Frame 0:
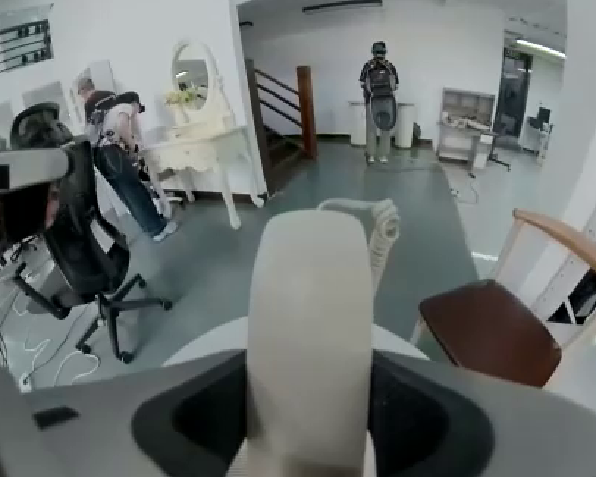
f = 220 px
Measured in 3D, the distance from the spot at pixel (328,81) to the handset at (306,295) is 4.43 metres.
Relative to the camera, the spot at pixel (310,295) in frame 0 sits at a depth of 0.08 metres.
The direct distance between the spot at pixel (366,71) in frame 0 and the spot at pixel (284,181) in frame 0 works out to 1.66 metres.
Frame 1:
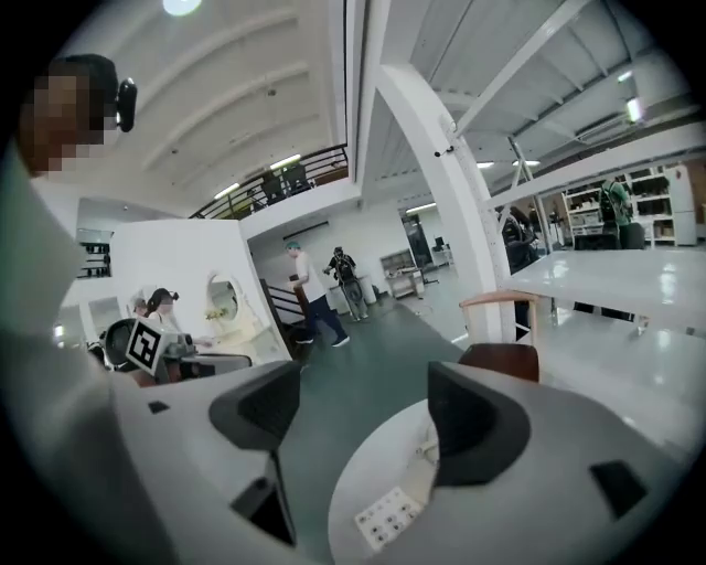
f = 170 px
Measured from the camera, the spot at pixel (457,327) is 2.21 metres away.
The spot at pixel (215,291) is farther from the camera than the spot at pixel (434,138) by 0.99 metres.
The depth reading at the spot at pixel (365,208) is 4.22 metres.
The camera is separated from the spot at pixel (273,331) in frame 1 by 1.74 metres.
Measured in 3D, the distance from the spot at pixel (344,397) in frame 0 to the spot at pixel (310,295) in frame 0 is 0.04 metres.
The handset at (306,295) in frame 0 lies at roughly 0.08 metres from the camera.
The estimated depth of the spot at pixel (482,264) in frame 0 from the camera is 1.49 metres.
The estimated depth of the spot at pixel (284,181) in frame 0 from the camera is 2.57 metres.
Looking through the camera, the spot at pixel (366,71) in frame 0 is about 2.15 metres away.
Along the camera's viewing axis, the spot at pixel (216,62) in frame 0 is 1.48 metres out.
